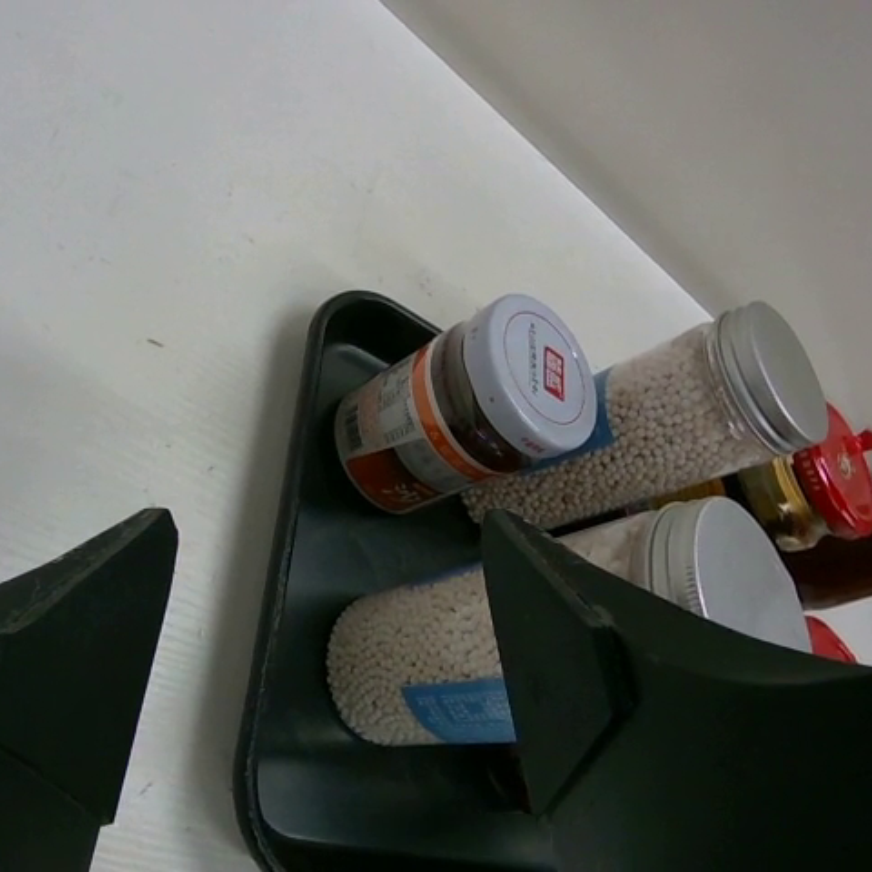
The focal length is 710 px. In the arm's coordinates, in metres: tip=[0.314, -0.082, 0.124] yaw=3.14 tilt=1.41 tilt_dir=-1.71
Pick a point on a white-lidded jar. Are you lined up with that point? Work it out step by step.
White-lidded jar: pixel (493, 398)
Going straight down, the gripper lands at: (116, 624)
Offset right in the image ≈ 0.083 m
Offset up in the image ≈ 0.070 m
Image right, in the arm's axes = (cos(yaw), sin(yaw)) = (cos(3.14), sin(3.14)) = (-1.000, 0.002)
Image up, in the arm's axes = (-sin(yaw), cos(yaw)) = (-0.002, -1.000)
Move = offset right · image right + offset up · image up = 0.083 · (-1.000, 0.002) + 0.070 · (-0.002, -1.000) = (-0.083, -0.070) m
Target = tip + move = (0.314, -0.082) + (-0.083, -0.070) = (0.231, -0.152) m
Length of the move = √((-0.083)² + (-0.070)²) = 0.109 m
Lined up (within 0.02 m)? 0.109 ≥ 0.02, so no
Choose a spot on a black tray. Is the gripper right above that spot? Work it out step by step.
Black tray: pixel (327, 800)
Going straight down, the gripper lands at: (116, 624)
Offset right in the image ≈ 0.086 m
Offset up in the image ≈ -0.051 m
Image right, in the arm's axes = (cos(yaw), sin(yaw)) = (cos(3.14), sin(3.14)) = (-1.000, 0.002)
Image up, in the arm's axes = (-sin(yaw), cos(yaw)) = (-0.002, -1.000)
Move = offset right · image right + offset up · image up = 0.086 · (-1.000, 0.002) + (-0.051) · (-0.002, -1.000) = (-0.086, 0.051) m
Target = tip + move = (0.314, -0.082) + (-0.086, 0.051) = (0.228, -0.031) m
Length of the move = √((-0.086)² + 0.051²) = 0.100 m
Lined up (within 0.02 m)? 0.100 ≥ 0.02, so no
